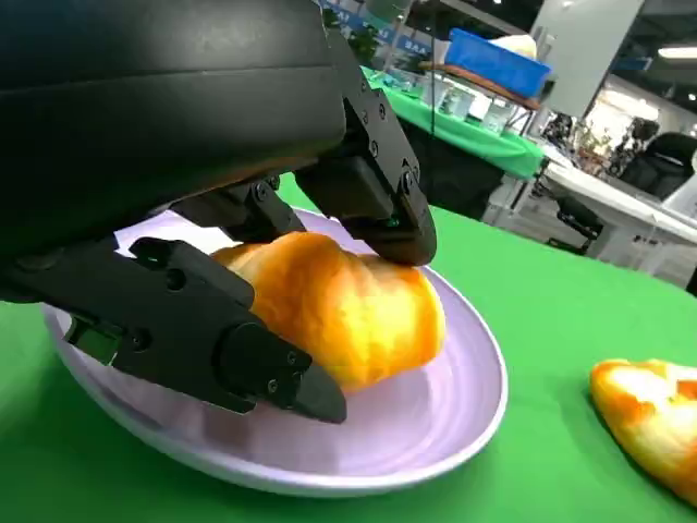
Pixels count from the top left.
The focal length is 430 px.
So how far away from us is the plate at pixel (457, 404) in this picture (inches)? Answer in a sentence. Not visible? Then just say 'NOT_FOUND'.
The camera depth at the plate at pixel (457, 404) is 7.5 inches.

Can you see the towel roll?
No.

